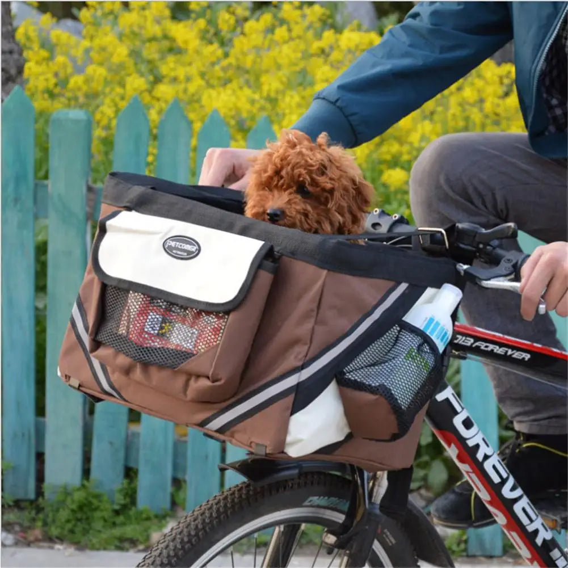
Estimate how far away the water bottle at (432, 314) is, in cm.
266.5
